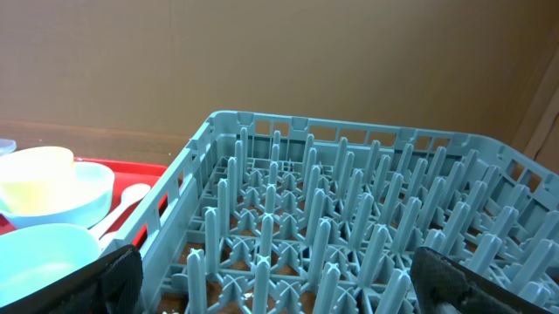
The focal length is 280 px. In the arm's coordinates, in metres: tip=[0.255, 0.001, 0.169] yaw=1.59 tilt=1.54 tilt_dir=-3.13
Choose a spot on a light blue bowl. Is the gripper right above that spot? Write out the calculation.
Light blue bowl: at (47, 249)
Spot straight below the gripper: below the picture
Gap right in the picture ≈ -0.215 m
Gap up in the picture ≈ 0.139 m
Picture right, in the arm's axes = (cos(yaw), sin(yaw)) = (cos(1.59), sin(1.59)) = (-0.019, 1.000)
Picture up, in the arm's axes = (-sin(yaw), cos(yaw)) = (-1.000, -0.019)
Move = gap right × picture right + gap up × picture up = -0.215 × (-0.019, 1.000) + 0.139 × (-1.000, -0.019) = (-0.135, -0.218) m
Goal = tip + move = (0.255, 0.001) + (-0.135, -0.218) = (0.120, -0.217) m
Length of the move = √((-0.135)² + (-0.218)²) = 0.256 m
Lined up (within 0.02 m)? 0.256 ≥ 0.02, so no
